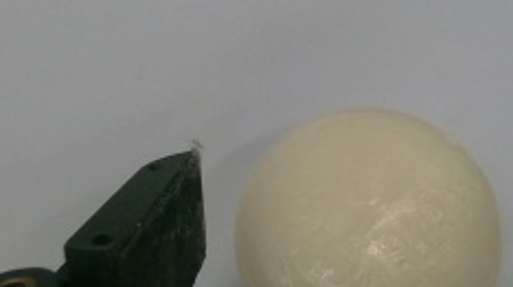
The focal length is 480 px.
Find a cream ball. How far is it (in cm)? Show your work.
Location: (369, 242)
Endpoints: (235, 243), (500, 243)
Span in pixels = 500 - 235 = 265 px
Actual span ≈ 6.2 cm
Depth = focal length · actual span / span in pixels = 480 · 6.2 / 265 = 11.2 cm
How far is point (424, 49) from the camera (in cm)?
18.0
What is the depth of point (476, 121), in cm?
16.3
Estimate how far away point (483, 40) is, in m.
0.182
